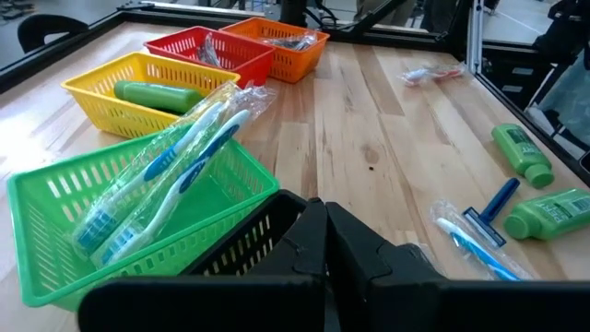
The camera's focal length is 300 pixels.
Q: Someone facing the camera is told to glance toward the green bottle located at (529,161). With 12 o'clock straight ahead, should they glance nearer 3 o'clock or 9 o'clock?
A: 9 o'clock.
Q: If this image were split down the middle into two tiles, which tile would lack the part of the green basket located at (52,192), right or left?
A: Right.
